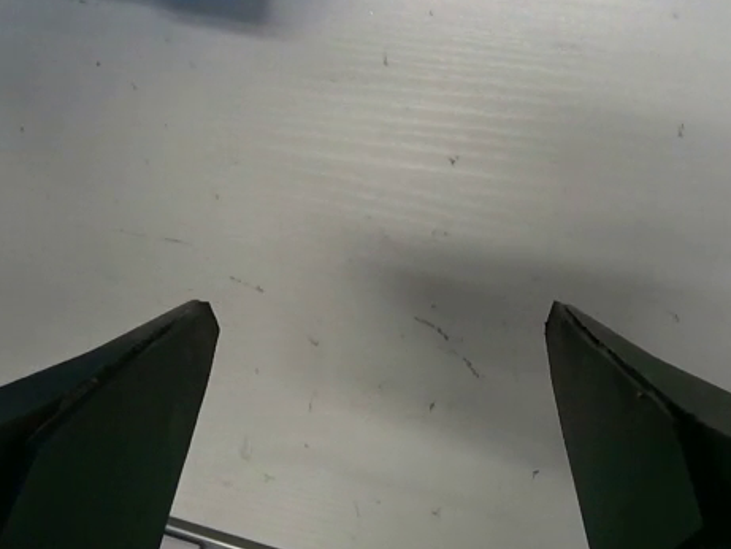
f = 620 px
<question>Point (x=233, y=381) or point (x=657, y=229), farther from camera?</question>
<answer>point (x=233, y=381)</answer>
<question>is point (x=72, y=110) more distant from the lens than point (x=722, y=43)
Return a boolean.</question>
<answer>true</answer>
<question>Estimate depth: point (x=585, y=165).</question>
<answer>20.4 centimetres</answer>
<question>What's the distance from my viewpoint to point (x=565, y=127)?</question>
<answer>20.1 centimetres</answer>
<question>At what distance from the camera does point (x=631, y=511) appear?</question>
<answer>9.6 centimetres</answer>
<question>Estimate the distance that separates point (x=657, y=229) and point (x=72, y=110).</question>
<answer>23.0 centimetres</answer>
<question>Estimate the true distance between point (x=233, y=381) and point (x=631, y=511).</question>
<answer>21.5 centimetres</answer>
